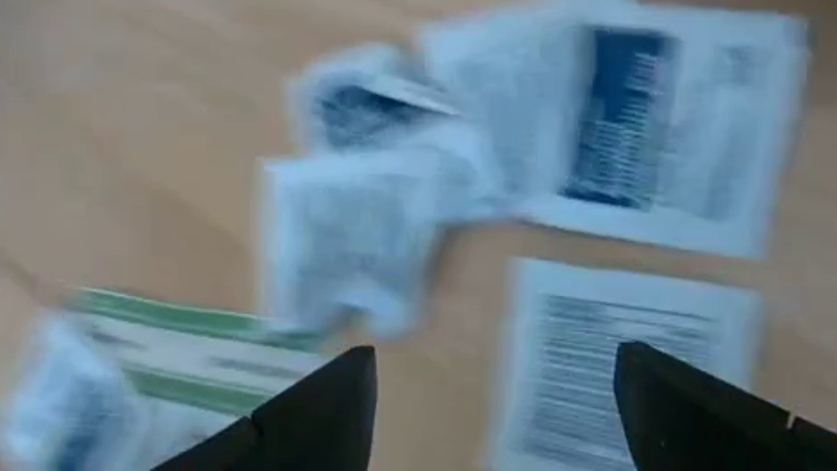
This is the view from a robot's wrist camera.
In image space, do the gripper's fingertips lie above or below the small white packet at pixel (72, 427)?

Above

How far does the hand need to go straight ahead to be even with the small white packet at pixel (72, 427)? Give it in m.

Around 0.049 metres

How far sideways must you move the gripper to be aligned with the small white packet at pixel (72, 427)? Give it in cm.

Left 12.1 centimetres

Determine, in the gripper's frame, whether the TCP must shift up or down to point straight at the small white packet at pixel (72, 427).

Down

